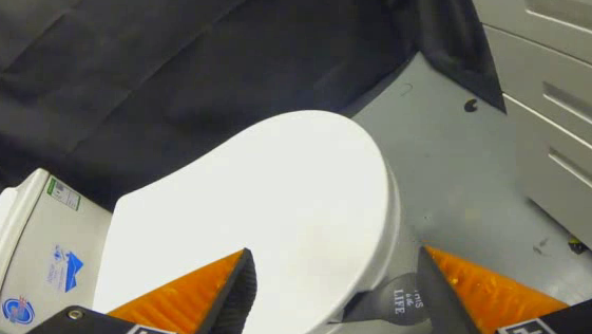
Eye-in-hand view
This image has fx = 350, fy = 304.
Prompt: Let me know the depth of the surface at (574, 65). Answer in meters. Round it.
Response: 0.24 meters

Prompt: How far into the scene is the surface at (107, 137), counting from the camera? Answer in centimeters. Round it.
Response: 111 centimeters

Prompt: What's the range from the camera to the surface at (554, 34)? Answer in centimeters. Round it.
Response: 24 centimeters

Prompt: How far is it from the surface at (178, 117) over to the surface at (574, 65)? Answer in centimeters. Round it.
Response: 115 centimeters

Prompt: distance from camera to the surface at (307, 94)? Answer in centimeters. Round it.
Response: 127 centimeters

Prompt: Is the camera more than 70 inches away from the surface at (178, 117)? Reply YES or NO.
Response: NO

